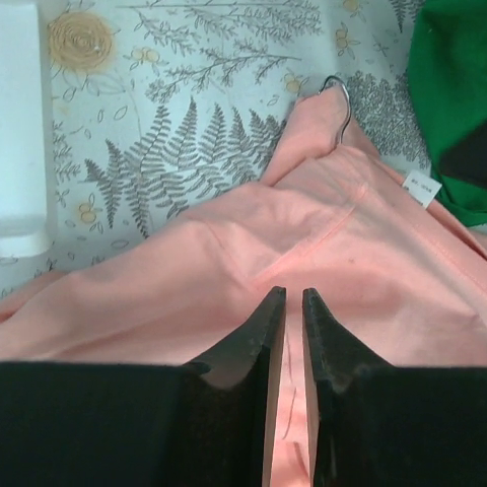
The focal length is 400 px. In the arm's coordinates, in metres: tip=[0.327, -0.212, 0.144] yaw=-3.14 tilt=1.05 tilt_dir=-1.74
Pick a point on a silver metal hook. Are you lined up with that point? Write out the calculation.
Silver metal hook: at (331, 78)
Going straight down, the gripper lands at: (244, 301)
Error right in the image: about 0.069 m
Error up in the image: about 0.179 m
Image right, in the arm's axes = (cos(yaw), sin(yaw)) = (cos(-3.14), sin(-3.14)) = (-1.000, -0.002)
Image up, in the arm's axes = (-sin(yaw), cos(yaw)) = (0.002, -1.000)
Move = error right * image right + error up * image up = 0.069 * (-1.000, -0.002) + 0.179 * (0.002, -1.000) = (-0.069, -0.179) m
Target = tip + move = (0.327, -0.212) + (-0.069, -0.179) = (0.258, -0.391) m
Length of the move = sqrt((-0.069)^2 + (-0.179)^2) = 0.192 m
Lined up (within 0.02 m)? 0.192 >= 0.02, so no
